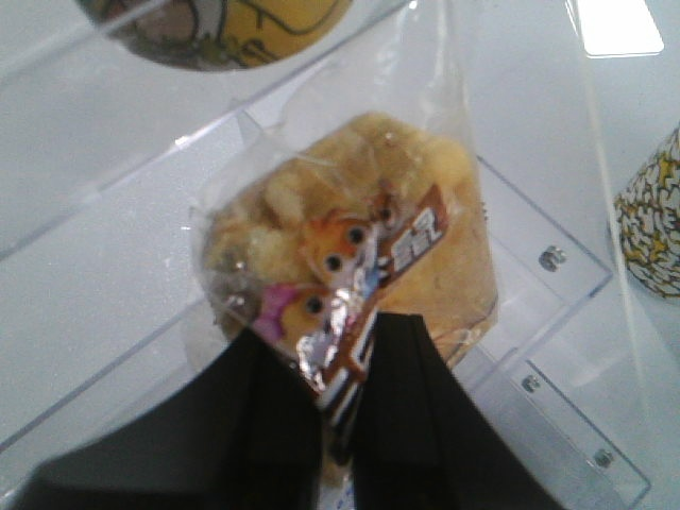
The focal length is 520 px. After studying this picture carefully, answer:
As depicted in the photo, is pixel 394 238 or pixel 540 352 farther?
pixel 540 352

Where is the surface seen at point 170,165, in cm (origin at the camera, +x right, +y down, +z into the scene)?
(-10.7, -4.2, 33.0)

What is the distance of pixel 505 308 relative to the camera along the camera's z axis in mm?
299

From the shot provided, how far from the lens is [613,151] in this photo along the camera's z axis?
34.8 cm

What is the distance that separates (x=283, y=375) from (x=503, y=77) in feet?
1.11

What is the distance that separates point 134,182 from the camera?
0.32 m

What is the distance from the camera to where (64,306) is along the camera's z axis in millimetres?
286

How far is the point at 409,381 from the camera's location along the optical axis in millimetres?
92

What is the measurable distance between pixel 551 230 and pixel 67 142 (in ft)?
1.02

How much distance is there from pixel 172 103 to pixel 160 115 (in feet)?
0.04

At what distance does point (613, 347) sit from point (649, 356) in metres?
0.02

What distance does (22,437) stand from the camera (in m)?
0.26

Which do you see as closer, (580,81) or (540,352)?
(540,352)

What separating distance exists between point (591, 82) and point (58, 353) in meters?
0.38

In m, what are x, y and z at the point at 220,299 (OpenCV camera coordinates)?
(-0.023, 0.013, 0.100)

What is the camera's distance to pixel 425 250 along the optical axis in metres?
0.13

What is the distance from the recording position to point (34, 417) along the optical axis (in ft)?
0.86

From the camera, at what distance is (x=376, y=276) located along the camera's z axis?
104 millimetres

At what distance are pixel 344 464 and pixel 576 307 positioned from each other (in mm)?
244

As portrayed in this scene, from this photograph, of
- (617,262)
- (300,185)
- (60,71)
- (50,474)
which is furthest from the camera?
(60,71)

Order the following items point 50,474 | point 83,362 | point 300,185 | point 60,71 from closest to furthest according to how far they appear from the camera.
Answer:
point 50,474 < point 300,185 < point 83,362 < point 60,71

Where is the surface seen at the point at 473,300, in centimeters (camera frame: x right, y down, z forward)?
(3.9, 2.0, 15.5)

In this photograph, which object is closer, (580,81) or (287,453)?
(287,453)
